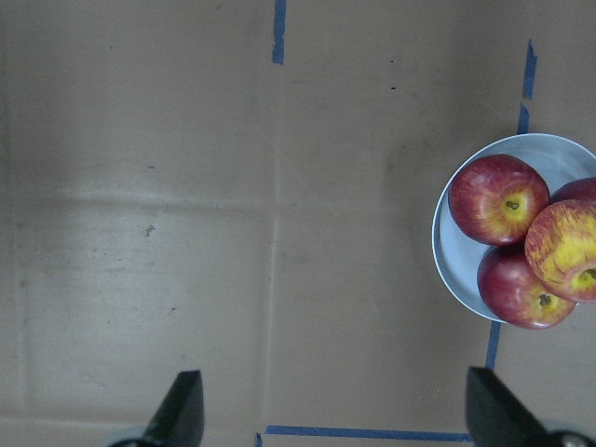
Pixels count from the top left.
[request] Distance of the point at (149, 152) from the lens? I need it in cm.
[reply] 40.6 cm
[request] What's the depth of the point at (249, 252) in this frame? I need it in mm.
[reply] 425 mm
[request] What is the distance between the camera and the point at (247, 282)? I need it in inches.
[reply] 16.9 in
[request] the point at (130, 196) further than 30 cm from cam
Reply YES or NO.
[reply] YES
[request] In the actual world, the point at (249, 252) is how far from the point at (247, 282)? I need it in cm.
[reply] 3.0 cm
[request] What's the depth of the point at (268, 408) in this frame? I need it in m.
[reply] 0.453 m
